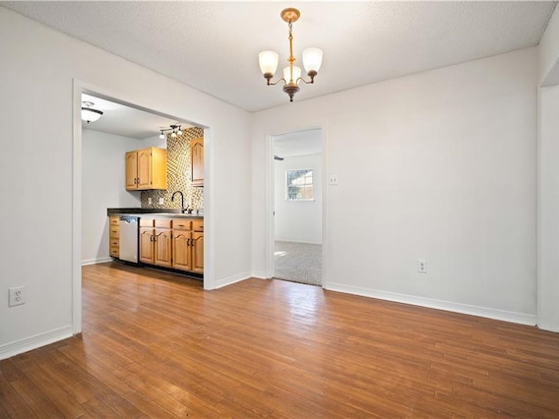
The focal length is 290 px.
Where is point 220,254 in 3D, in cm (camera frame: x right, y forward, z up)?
(-79, 387, -61)

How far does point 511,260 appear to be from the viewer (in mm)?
2640

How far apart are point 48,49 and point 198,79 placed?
4.41 feet

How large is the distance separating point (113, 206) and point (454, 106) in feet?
19.7

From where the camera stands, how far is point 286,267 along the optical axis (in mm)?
5038

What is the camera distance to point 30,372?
186 cm

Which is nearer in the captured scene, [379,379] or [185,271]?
[379,379]

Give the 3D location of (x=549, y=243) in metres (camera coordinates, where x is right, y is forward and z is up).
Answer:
(2.27, 2.38, -0.29)

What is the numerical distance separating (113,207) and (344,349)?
215 inches

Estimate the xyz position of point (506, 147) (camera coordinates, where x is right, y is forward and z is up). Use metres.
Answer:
(2.13, 2.66, 0.59)

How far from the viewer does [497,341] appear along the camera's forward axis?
223 centimetres

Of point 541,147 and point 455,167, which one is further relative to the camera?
point 455,167

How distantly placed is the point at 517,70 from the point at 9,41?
13.7ft

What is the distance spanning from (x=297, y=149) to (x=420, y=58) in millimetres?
4666

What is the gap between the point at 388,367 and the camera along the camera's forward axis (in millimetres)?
1882

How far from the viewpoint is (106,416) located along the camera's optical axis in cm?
145

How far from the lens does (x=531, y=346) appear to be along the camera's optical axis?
2.14 m

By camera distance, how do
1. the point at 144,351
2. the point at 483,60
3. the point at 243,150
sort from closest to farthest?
1. the point at 144,351
2. the point at 483,60
3. the point at 243,150

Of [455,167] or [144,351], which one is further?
[455,167]

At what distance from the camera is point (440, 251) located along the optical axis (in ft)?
9.76

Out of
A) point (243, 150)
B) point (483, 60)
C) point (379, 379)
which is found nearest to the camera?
point (379, 379)

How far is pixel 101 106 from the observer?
414 cm

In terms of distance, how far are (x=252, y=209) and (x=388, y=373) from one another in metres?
3.02
